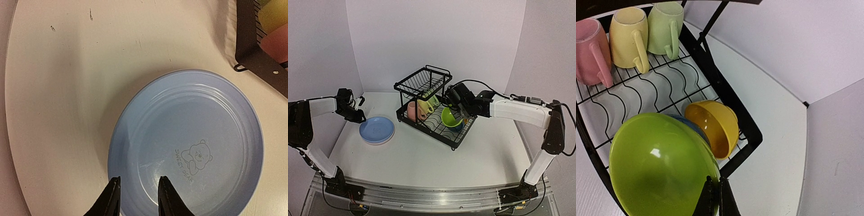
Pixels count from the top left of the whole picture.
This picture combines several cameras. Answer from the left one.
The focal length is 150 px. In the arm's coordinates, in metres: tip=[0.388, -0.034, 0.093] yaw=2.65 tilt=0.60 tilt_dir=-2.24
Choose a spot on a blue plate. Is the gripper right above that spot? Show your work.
Blue plate: pixel (189, 144)
Spot straight below the gripper: (133, 165)
Offset right in the picture ≈ 0.064 m
Offset up in the picture ≈ 0.020 m
Picture right, in the arm's axes = (cos(yaw), sin(yaw)) = (cos(2.65), sin(2.65)) = (-0.882, 0.472)
Picture up, in the arm's axes = (-sin(yaw), cos(yaw)) = (-0.472, -0.882)
Move = offset right × picture right + offset up × picture up = 0.064 × (-0.882, 0.472) + 0.020 × (-0.472, -0.882) = (-0.066, 0.013) m
Target = tip + move = (0.388, -0.034) + (-0.066, 0.013) = (0.322, -0.021) m
Length of the move = √((-0.066)² + 0.013²) = 0.067 m
Lined up (within 0.02 m)? 0.067 ≥ 0.02, so no
